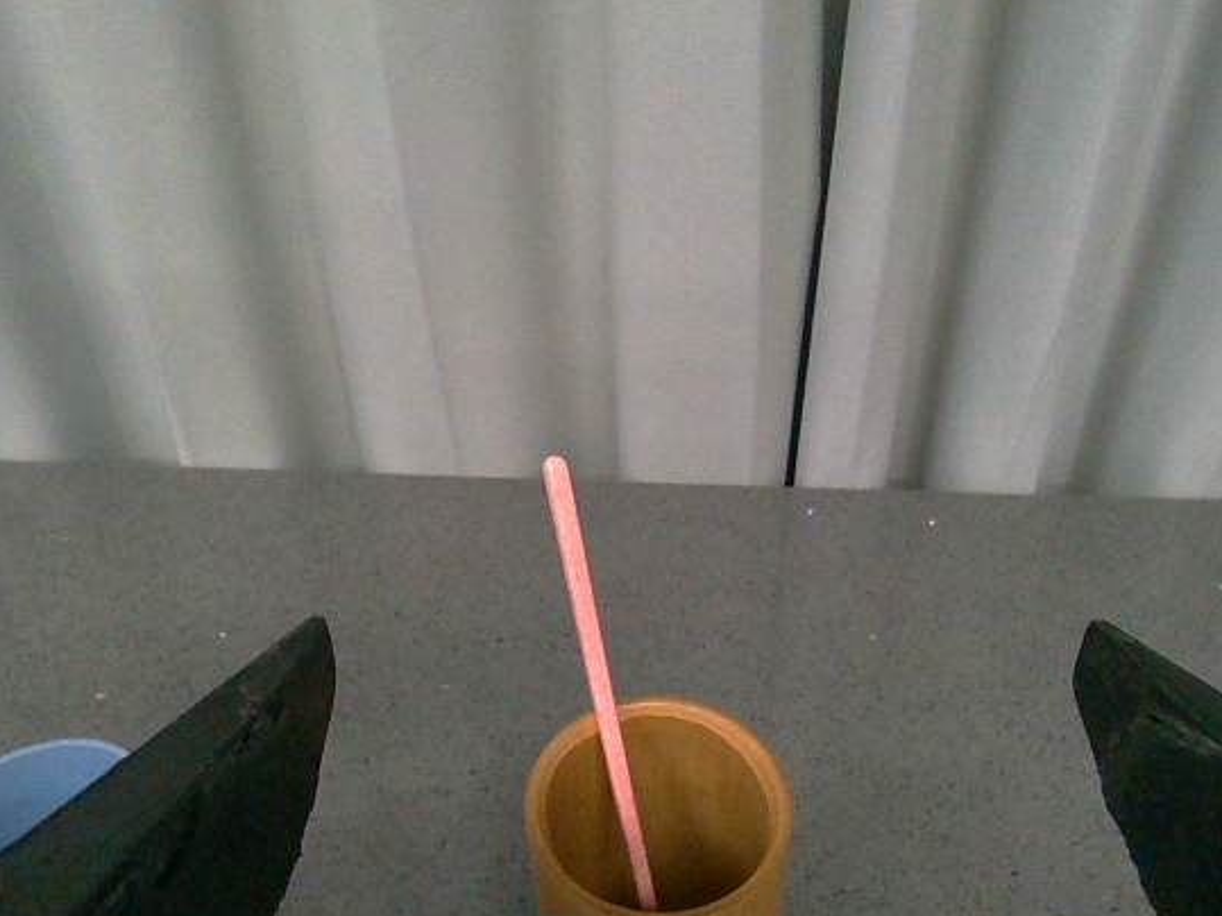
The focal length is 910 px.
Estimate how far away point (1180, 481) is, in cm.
64.7
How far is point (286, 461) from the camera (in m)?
0.696
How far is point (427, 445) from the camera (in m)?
0.664
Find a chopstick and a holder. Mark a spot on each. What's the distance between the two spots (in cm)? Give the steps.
Chopstick: at (595, 681), depth ≈ 29.4 cm
Holder: at (561, 903), depth ≈ 25.6 cm
Offset across the image ≈ 5.4 cm
Depth offset = 29.4 − 25.6 = 3.8 cm
Straight-line distance = √(offset across the image² + depth offset²) = √(5.4² + 3.8²) = 6.6 cm
